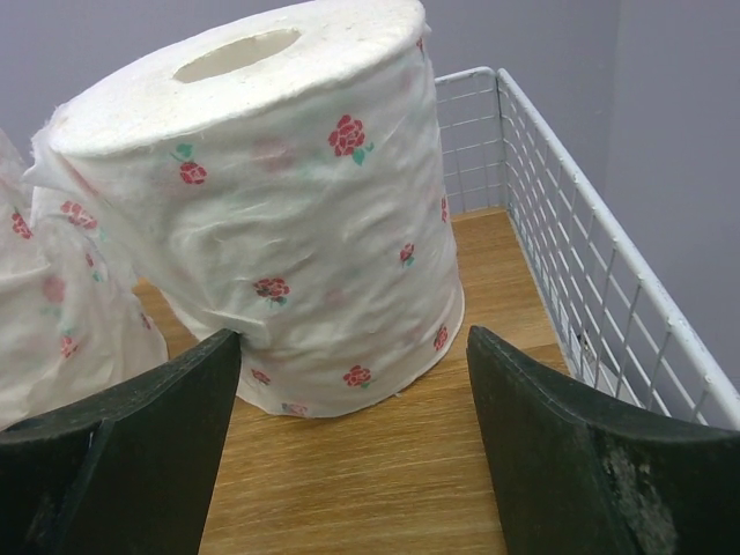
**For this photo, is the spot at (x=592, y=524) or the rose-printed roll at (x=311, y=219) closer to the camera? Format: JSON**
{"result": "spot at (x=592, y=524)"}

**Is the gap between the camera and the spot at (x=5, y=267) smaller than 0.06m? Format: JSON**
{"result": false}

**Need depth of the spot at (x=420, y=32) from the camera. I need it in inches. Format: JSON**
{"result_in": 4.4}

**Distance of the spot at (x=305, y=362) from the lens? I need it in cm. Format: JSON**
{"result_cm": 14.0}

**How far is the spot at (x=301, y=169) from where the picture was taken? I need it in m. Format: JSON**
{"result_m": 0.101}

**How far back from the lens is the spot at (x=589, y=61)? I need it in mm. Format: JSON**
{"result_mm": 377}

